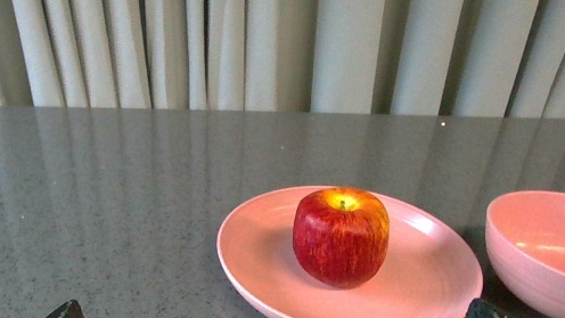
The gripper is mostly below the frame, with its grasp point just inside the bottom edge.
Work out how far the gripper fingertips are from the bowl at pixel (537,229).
366 millimeters.
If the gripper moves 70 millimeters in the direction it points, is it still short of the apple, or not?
Yes.
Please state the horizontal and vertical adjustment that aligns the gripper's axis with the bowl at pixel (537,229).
Right 248 millimeters and down 130 millimeters.
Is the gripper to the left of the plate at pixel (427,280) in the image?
Yes.
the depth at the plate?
346 millimeters.
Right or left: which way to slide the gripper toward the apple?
Right.
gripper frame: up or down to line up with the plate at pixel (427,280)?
Down.
